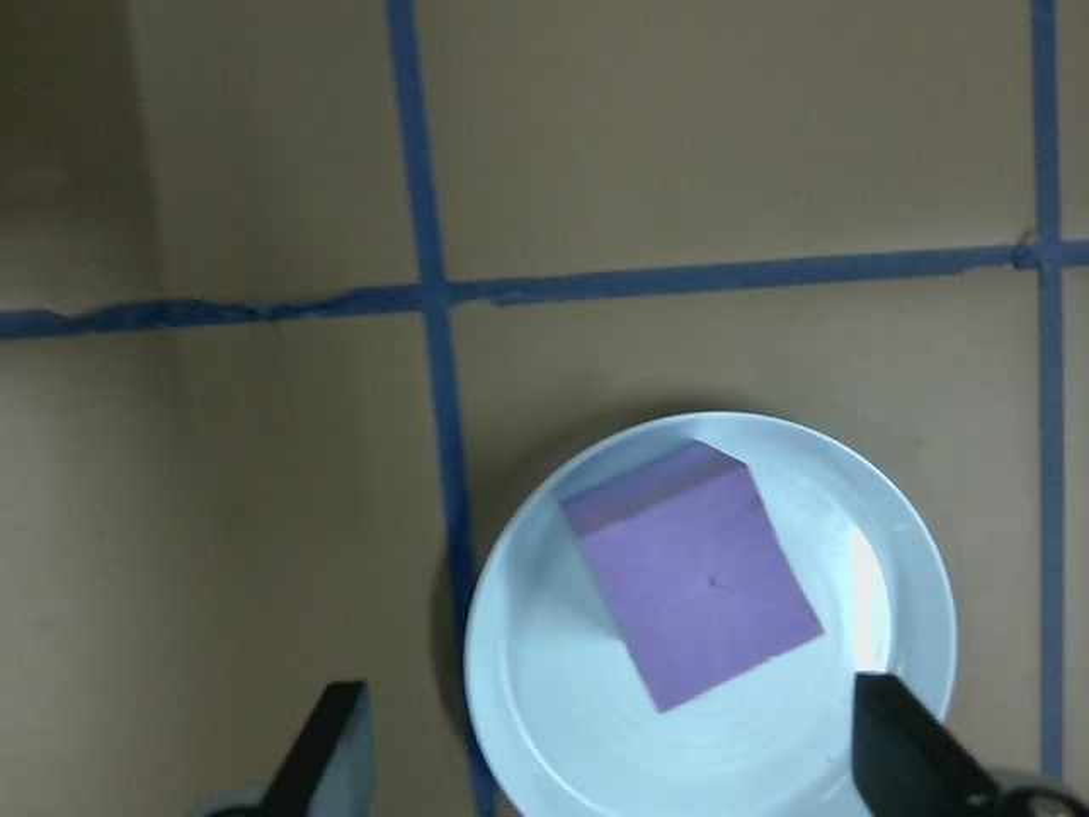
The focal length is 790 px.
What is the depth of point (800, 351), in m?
0.301
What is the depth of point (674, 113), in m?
0.287
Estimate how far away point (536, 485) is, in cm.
30.1
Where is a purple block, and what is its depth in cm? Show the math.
Position in the image: (691, 571)
Edges: (642, 465), (742, 672)
Size in pixels = √((742 − 642)² + (672 − 465)²) = 230 px
Actual size ≈ 7.9 cm
Distance from the camera = focal length × actual size / size in pixels = 790 × 7.9 / 230 = 27.1 cm
